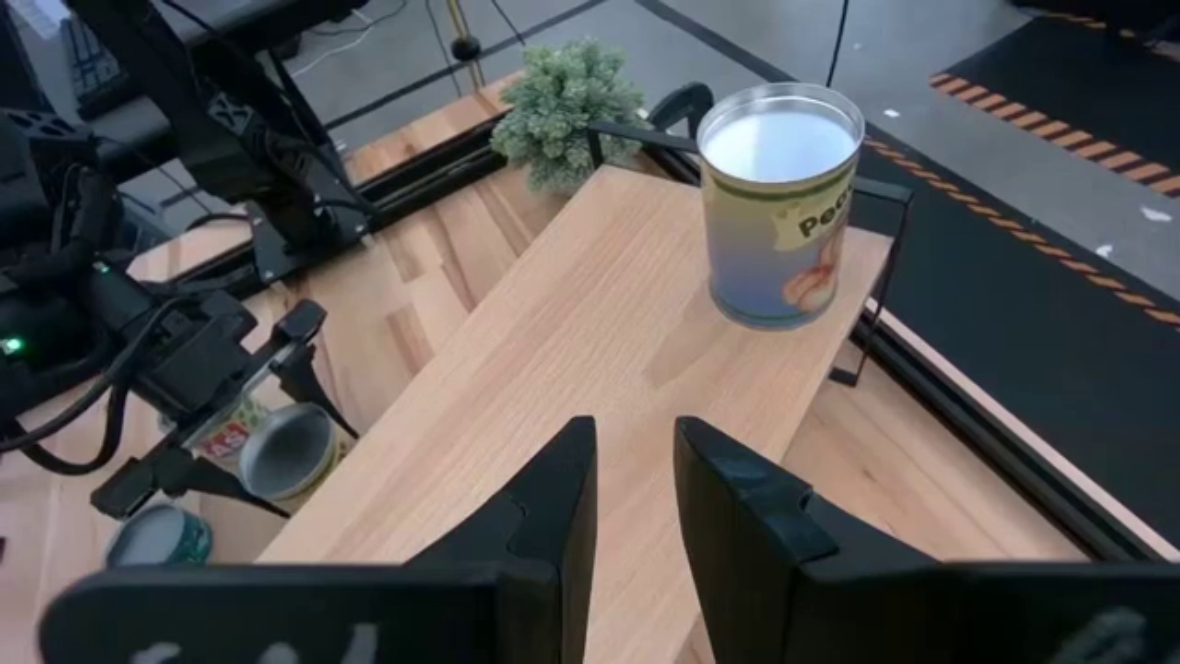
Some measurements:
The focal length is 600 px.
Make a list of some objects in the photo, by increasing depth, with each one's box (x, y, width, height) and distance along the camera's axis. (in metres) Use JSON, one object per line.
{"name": "small tin can", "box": [699, 83, 166, 245], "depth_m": 0.244}
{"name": "green potted plant", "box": [492, 39, 151, 157], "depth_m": 0.538}

